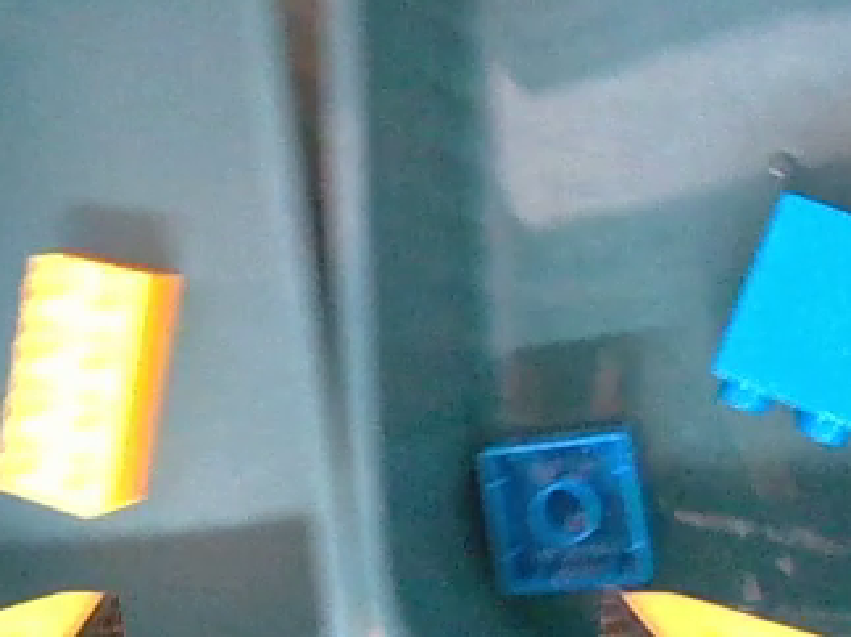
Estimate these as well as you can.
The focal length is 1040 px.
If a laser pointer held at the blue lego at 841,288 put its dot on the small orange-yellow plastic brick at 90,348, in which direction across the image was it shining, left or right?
left
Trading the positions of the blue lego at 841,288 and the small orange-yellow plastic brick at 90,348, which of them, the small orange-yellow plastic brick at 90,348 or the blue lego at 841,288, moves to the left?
the blue lego
